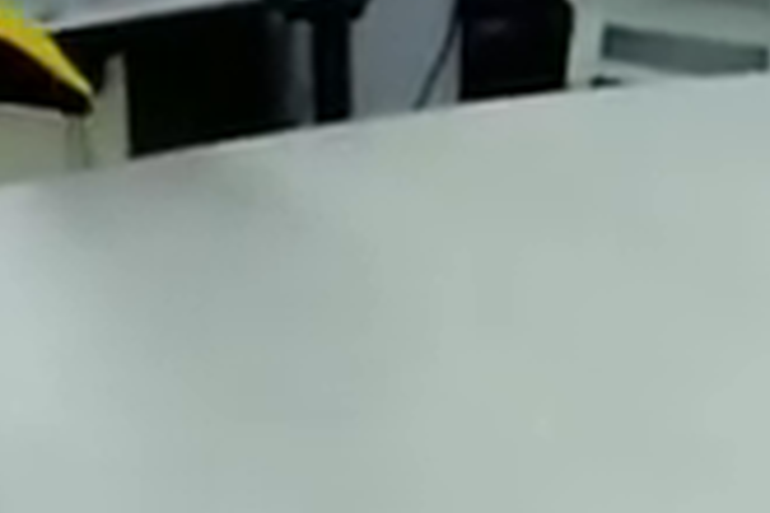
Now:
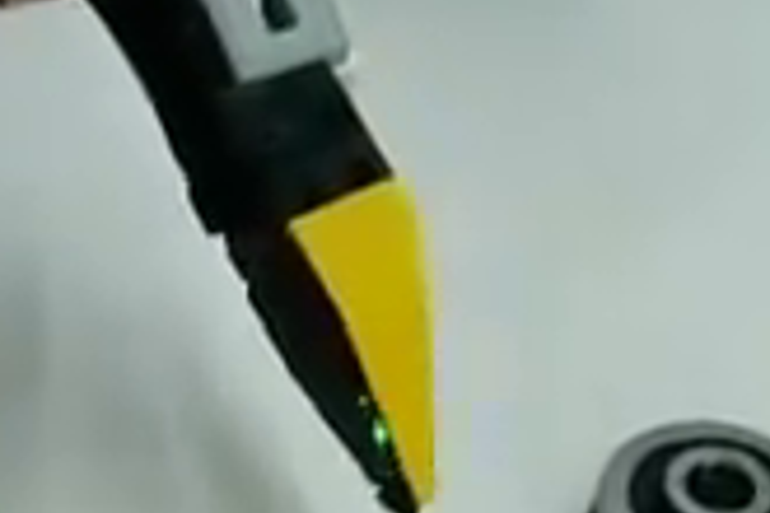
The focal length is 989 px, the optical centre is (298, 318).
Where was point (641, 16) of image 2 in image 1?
[351, 244]
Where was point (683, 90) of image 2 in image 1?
[386, 321]
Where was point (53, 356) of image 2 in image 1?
out of view
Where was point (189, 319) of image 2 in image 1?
out of view
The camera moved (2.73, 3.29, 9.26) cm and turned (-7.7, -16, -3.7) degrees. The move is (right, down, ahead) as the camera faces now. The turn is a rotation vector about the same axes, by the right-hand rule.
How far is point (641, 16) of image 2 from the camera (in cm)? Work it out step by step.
Match in image 1: (351, 244)
Lens distortion: too large to triangulate
Depth by eye ~ 42.9 cm
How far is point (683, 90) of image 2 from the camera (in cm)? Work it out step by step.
Match in image 1: (386, 321)
Lens distortion: too large to triangulate
Depth by eye ~ 35.2 cm
